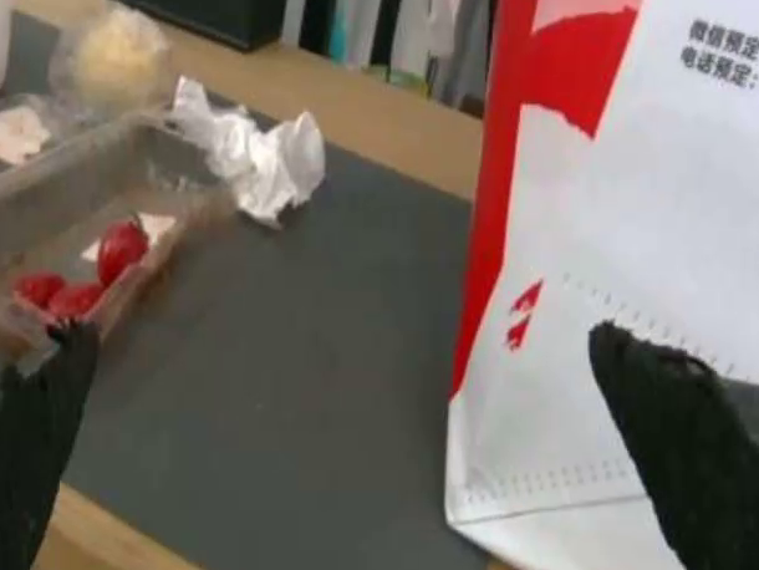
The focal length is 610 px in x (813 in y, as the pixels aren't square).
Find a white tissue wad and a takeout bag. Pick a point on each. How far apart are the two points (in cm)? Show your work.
White tissue wad: at (271, 168), depth ≈ 44.2 cm
Takeout bag: at (686, 187), depth ≈ 19.7 cm
Offset in the image plane ≈ 15.6 cm
Depth offset = 44.2 − 19.7 = 24.5 cm
Total distance = √(offset in the image plane² + depth offset²) = √(15.6² + 24.5²) = 29.0 cm
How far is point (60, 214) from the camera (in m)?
0.361
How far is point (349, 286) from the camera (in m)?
0.395
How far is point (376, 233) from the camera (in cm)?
45.7
